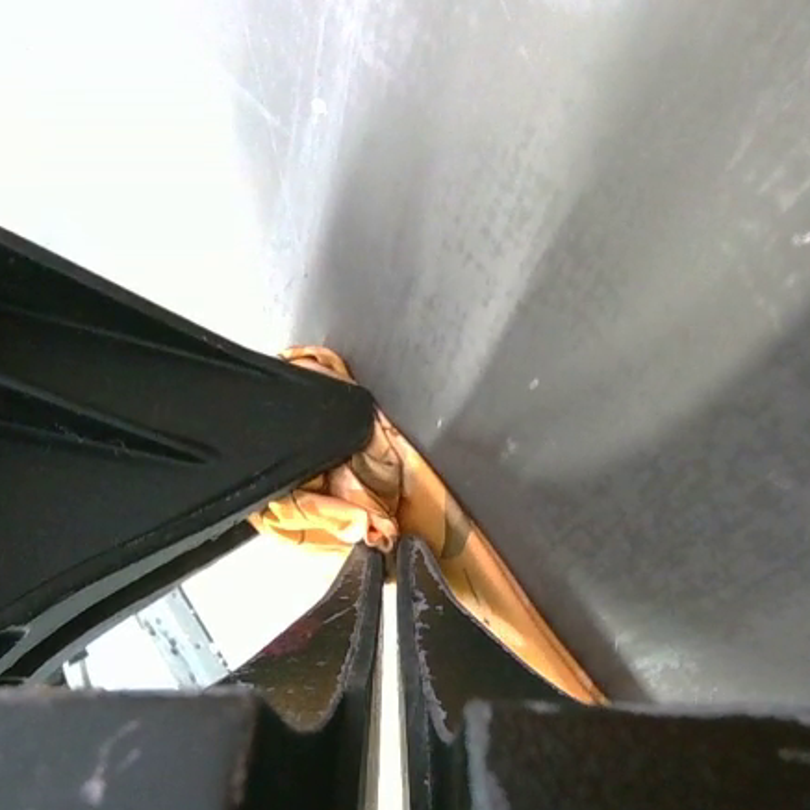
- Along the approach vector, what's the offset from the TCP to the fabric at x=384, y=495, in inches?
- 0.4 inches
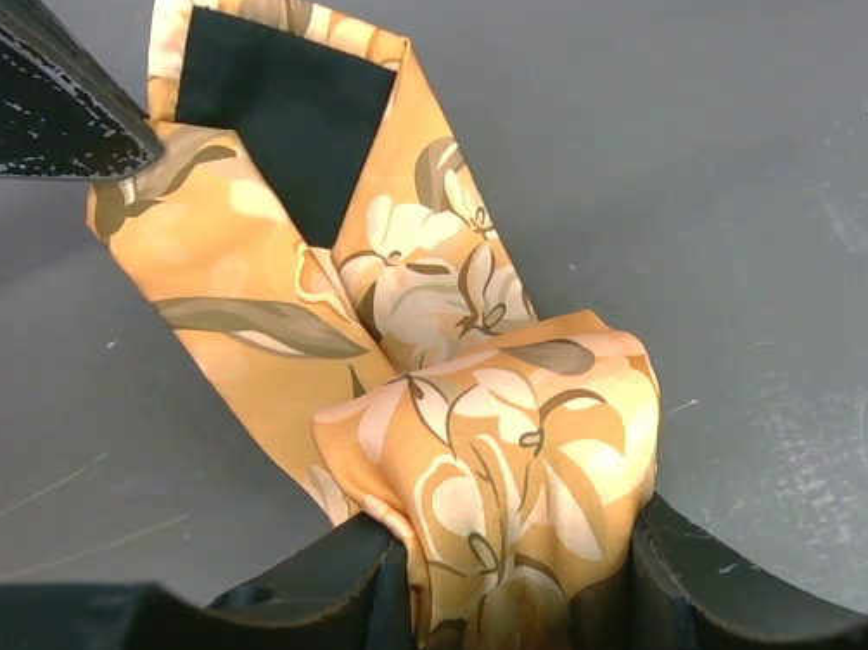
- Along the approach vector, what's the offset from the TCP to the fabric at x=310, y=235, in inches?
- 1.7 inches
